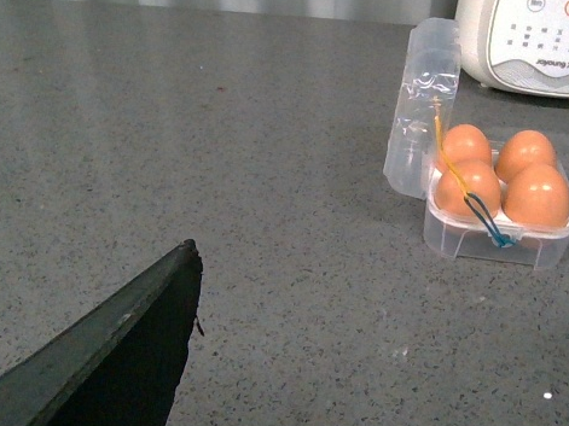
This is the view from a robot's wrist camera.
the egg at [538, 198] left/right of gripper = Right.
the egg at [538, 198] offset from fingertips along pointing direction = 17.5 cm.
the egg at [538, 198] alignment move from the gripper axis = 10.9 cm to the right, 10.6 cm down.
